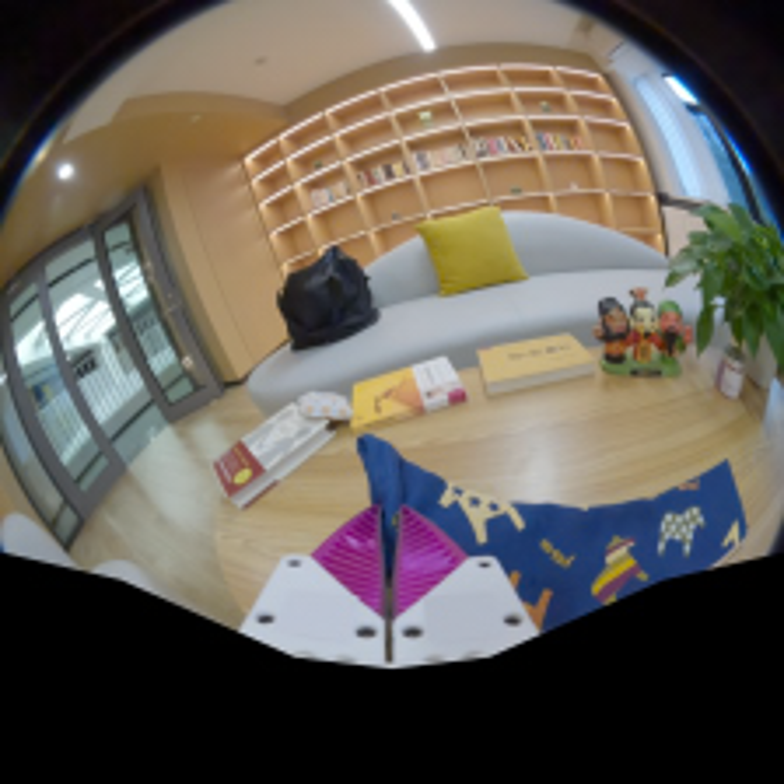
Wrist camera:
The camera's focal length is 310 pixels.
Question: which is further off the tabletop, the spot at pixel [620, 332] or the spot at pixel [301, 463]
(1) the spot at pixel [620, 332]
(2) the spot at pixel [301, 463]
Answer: 1

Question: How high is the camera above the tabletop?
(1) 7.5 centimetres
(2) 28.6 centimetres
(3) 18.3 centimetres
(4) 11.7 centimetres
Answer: 2

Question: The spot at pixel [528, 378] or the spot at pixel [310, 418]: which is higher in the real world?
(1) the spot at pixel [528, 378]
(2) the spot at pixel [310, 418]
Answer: 2

